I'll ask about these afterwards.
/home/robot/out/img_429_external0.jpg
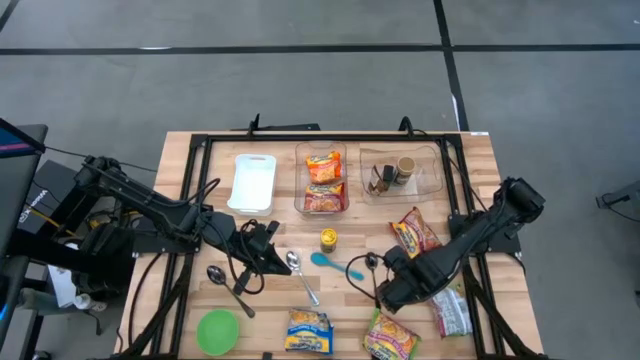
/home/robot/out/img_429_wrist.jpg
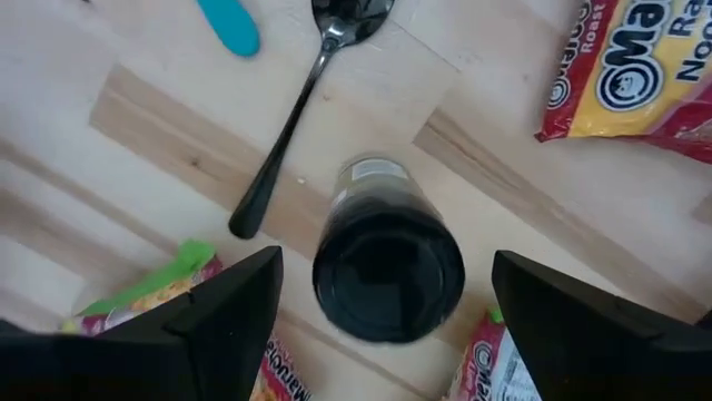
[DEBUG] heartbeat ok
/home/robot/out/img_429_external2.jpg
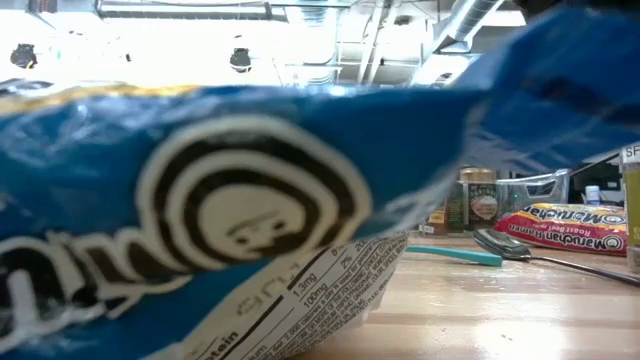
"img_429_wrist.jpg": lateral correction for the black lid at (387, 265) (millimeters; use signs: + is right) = -2
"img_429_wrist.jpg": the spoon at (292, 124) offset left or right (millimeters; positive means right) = -45
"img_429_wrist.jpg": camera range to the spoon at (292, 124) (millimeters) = 193
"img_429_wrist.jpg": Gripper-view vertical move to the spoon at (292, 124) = up
